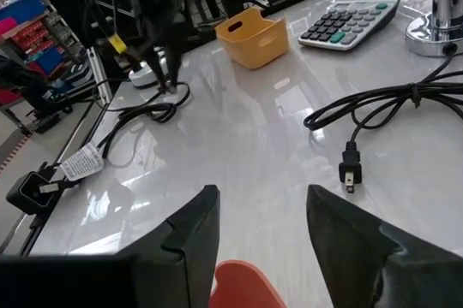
fingertip plane to the yellow container at pixel (253, 37) ... 40 cm
lateral correction for the calculator at pixel (354, 18) ... 17 cm right
up/down move to align with the yellow container at pixel (253, 37) (tool frame) ... 7 cm up
the calculator at pixel (354, 18) camera depth ... 45 cm
